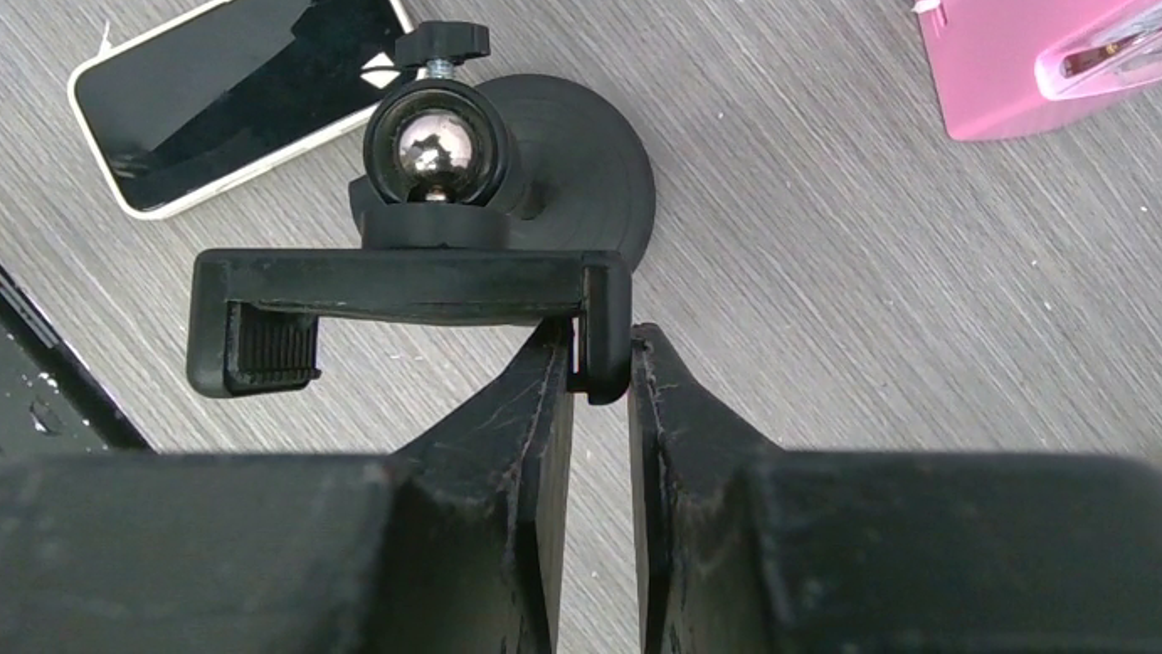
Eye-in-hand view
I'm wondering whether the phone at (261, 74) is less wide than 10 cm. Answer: Yes
